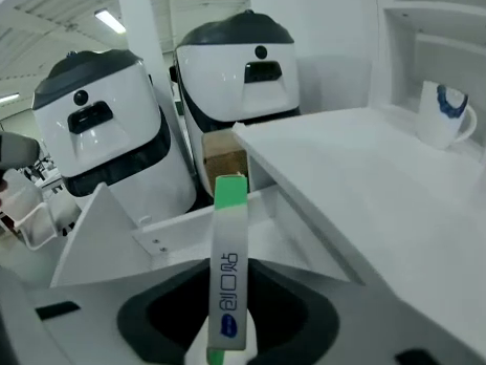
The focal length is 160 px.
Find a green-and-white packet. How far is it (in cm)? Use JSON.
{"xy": [228, 270], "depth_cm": 9.3}
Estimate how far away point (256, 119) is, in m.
0.639
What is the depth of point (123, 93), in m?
0.471
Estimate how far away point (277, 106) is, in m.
0.638
